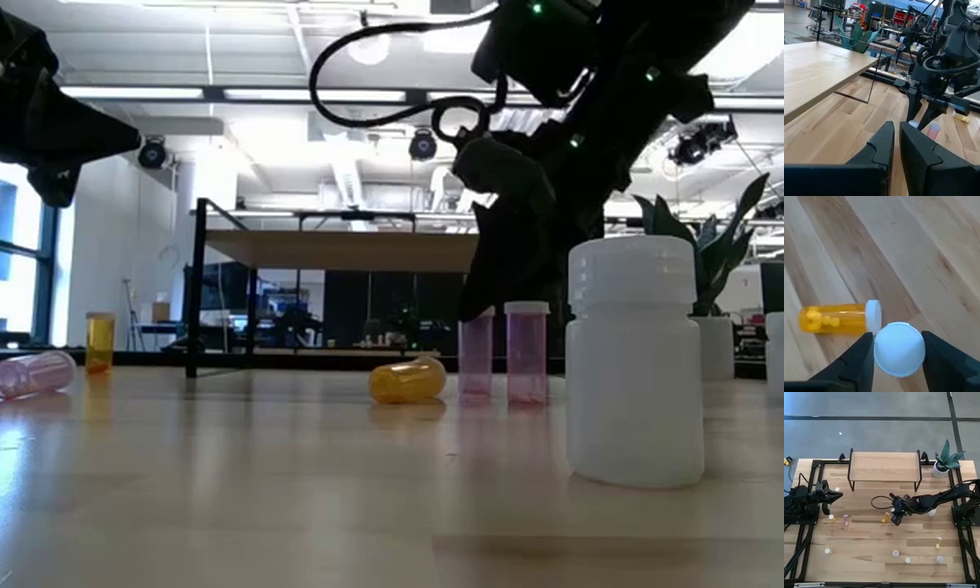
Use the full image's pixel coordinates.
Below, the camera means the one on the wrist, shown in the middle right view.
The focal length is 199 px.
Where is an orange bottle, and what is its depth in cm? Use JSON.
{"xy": [836, 317], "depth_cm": 15.8}
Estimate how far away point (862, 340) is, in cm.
9.2
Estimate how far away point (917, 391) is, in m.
0.15
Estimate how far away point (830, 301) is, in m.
0.18
